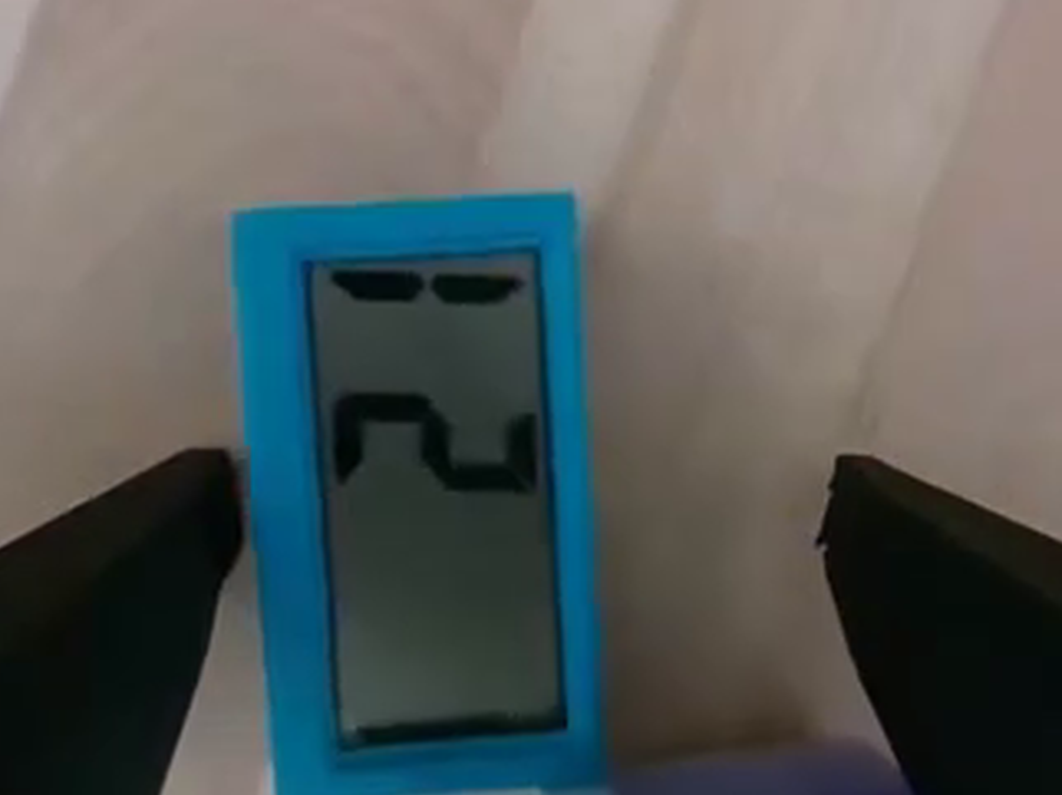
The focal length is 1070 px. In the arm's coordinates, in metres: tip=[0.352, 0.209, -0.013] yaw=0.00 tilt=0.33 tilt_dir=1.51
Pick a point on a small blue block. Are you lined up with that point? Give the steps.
Small blue block: at (410, 499)
Going straight down, the gripper lands at: (517, 497)
Error right in the picture ≈ -0.011 m
Error up in the picture ≈ 0.002 m
Picture right, in the arm's axes = (cos(yaw), sin(yaw)) = (cos(0.00), sin(0.00)) = (1.000, 0.000)
Picture up, in the arm's axes = (-sin(yaw), cos(yaw)) = (0.000, 1.000)
Move = error right × picture right + error up × picture up = -0.011 × (1.000, 0.000) + 0.002 × (0.000, 1.000) = (-0.011, 0.002) m
Goal = tip + move = (0.352, 0.209) + (-0.011, 0.002) = (0.341, 0.211) m
Distance to move = √((-0.011)² + 0.002²) = 0.011 m
Lined up (within 0.02 m)? 0.011 < 0.02, so yes
